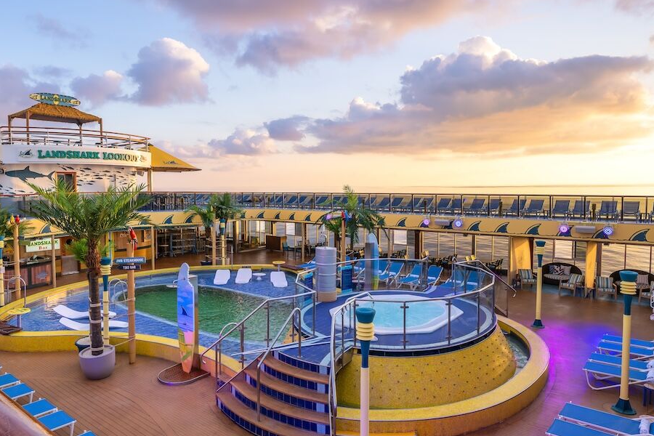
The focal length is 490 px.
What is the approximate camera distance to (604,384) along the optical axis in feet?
38.1

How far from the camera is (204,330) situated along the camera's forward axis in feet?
51.6

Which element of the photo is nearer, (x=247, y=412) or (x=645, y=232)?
(x=247, y=412)

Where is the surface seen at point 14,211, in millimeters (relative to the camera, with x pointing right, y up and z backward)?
(-14129, 299, -21301)

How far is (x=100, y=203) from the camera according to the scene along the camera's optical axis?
39.6 feet

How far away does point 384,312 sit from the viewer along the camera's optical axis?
42.3 feet

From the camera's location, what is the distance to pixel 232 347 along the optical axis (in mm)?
12760

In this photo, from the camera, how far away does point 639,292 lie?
20.6m

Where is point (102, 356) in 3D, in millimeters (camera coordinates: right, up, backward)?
(-5412, -3320, -11491)

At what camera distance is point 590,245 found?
2147 cm

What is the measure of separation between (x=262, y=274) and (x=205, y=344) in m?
10.0

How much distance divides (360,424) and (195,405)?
4205 mm

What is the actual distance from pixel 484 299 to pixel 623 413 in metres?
3.33

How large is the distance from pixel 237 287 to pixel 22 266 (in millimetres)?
10797

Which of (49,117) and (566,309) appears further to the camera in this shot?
(49,117)

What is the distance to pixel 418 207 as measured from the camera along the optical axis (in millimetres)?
26335

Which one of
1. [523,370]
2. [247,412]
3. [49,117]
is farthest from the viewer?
[49,117]

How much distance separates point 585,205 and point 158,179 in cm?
4488

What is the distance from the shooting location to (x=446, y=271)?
80.4 ft

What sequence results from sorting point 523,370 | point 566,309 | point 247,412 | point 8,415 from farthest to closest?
point 566,309 > point 523,370 > point 247,412 > point 8,415

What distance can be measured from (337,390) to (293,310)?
8.47 feet

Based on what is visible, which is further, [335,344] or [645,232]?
[645,232]

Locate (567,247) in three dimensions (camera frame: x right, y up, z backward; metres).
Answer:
(37.20, -4.57, -78.33)
